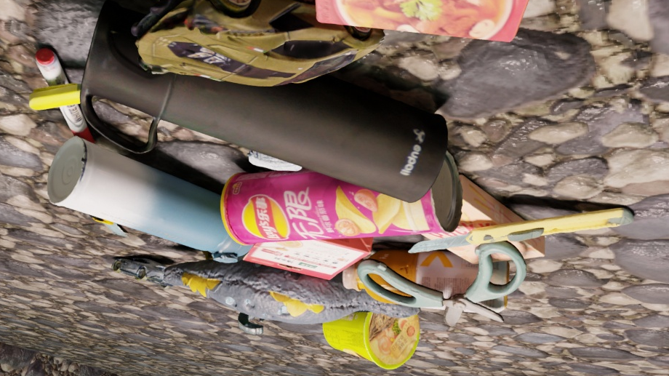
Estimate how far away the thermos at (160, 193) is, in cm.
66.2
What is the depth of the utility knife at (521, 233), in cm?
61.2
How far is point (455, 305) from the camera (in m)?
0.690
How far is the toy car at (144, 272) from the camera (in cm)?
103.8
